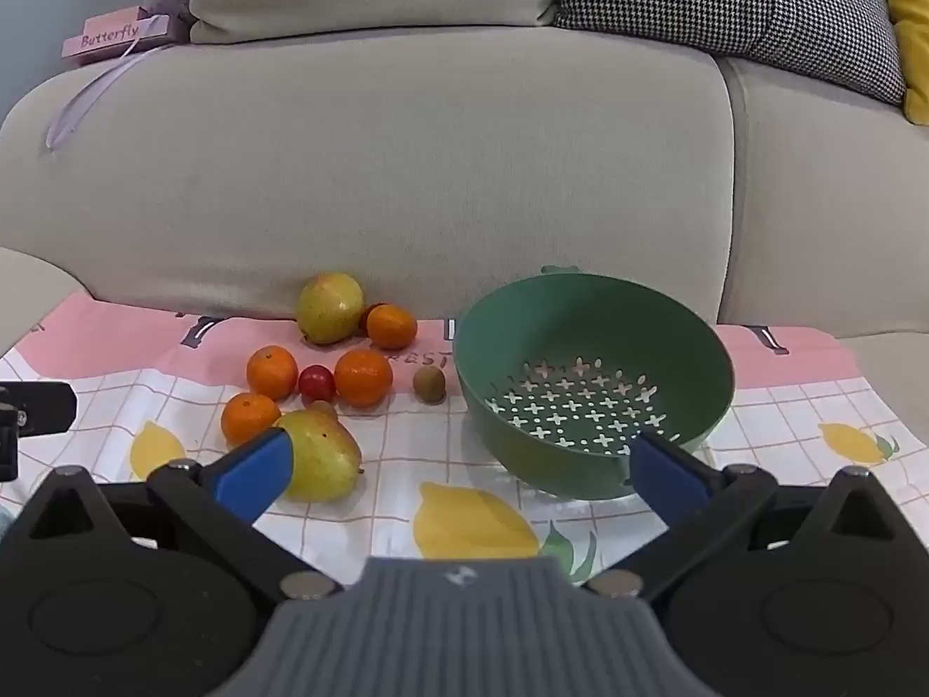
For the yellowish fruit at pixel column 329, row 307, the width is 2.4 inches.
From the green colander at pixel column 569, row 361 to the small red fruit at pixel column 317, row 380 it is 7.9 inches.
